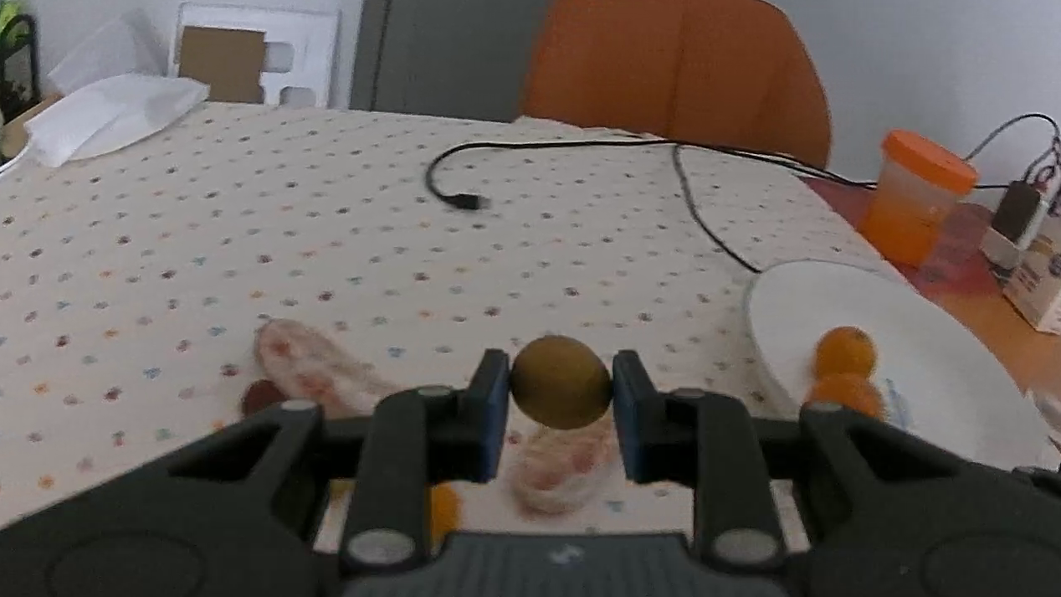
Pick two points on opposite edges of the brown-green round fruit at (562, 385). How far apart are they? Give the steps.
True span ≈ 2.3 cm
Opposite edges: (524, 347), (596, 420)
Apparent span = sqrt((596 - 524)^2 + (420 - 347)^2) = 103 px
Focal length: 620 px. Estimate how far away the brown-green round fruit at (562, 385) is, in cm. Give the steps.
Depth = focal length * true span / apparent span = 620 * 2.3 / 103 = 13.8 cm
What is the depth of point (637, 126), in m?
0.81
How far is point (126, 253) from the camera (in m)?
0.28
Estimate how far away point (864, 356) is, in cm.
31.1
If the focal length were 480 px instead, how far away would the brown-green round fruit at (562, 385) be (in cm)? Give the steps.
Depth = focal length * true span / apparent span = 480 * 2.3 / 103 = 10.7 cm
